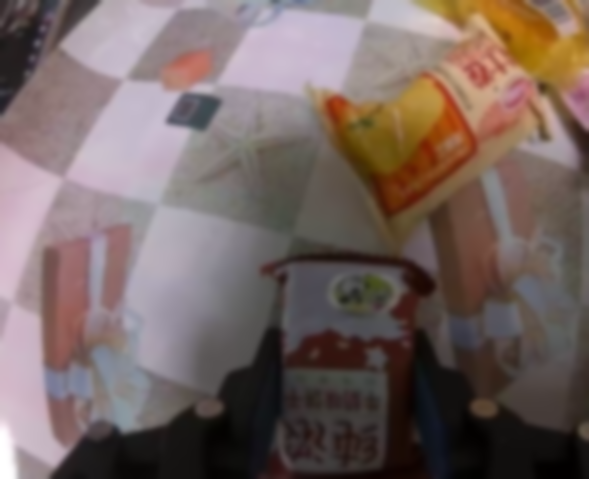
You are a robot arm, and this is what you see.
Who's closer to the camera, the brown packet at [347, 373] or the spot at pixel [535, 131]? The brown packet at [347, 373].
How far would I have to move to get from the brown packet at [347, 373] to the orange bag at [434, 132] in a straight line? 8.2 cm.
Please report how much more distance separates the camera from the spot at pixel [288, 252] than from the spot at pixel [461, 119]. 2.7 cm.
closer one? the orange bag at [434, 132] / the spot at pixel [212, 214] The orange bag at [434, 132].
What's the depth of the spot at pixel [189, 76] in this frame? 17.8 cm.
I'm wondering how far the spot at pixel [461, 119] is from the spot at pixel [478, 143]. 1.2 cm.
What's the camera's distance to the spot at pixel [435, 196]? 12.0 cm.
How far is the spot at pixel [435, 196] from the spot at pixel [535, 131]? 8.3 cm.
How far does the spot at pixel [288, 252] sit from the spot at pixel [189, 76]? 11.3 cm.
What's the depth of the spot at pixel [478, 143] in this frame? 11.8 cm.
